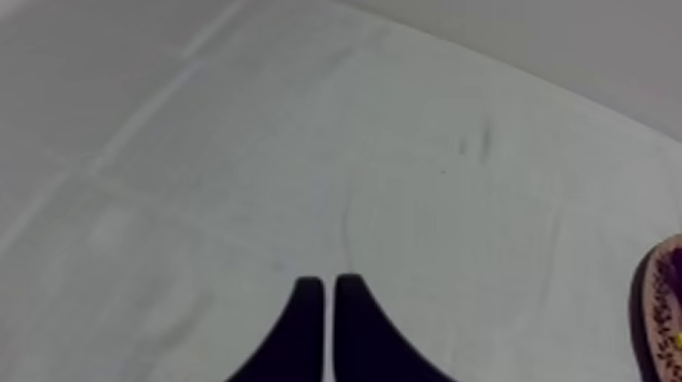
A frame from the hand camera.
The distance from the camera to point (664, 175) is 57.3 centimetres.
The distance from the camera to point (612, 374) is 34.8 centimetres.
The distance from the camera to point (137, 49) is 48.9 centimetres.
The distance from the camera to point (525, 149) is 52.7 centimetres.
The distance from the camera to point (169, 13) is 54.7 centimetres.
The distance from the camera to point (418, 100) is 53.7 centimetres.
